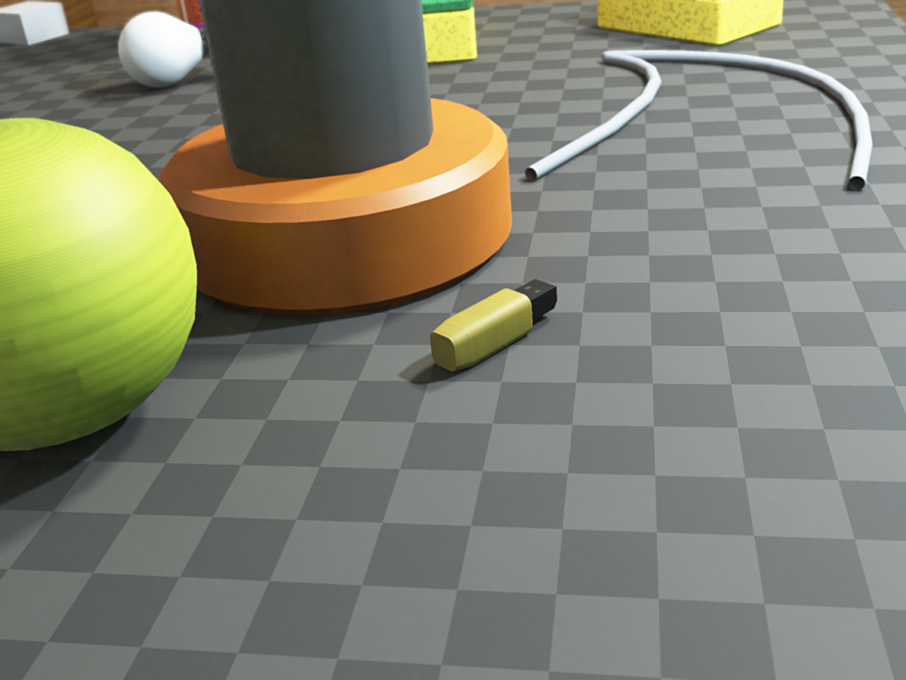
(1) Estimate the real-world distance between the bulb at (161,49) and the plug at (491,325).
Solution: 33.9 centimetres
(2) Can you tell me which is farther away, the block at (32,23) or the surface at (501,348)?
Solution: The block at (32,23)
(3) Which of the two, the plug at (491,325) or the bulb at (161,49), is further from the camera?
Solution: The bulb
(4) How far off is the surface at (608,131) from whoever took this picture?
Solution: 41.4 centimetres
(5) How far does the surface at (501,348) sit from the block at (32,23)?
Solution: 54.3 centimetres
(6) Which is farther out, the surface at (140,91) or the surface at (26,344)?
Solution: The surface at (140,91)
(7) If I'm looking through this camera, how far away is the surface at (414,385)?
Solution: 26.1 centimetres
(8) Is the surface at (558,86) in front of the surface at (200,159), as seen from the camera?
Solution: No
